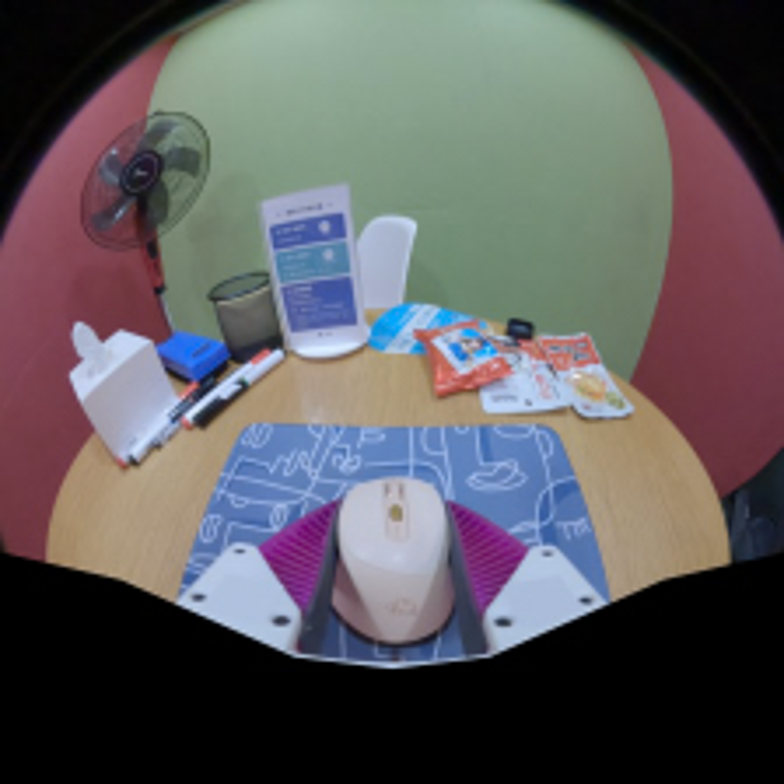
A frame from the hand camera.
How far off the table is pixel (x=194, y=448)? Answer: It's 0.0 centimetres up.
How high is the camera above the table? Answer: It's 19.9 centimetres up.
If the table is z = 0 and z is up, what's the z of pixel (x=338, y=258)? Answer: It's 12.0 centimetres up.
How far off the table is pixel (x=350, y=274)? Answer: Its height is 10.1 centimetres.
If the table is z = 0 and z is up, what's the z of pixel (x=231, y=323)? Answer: Its height is 5.9 centimetres.
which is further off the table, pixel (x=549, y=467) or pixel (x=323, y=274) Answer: It's pixel (x=323, y=274).
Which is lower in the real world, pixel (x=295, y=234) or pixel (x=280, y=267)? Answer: It's pixel (x=280, y=267).
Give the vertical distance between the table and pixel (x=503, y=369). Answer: It's 2.2 centimetres up.
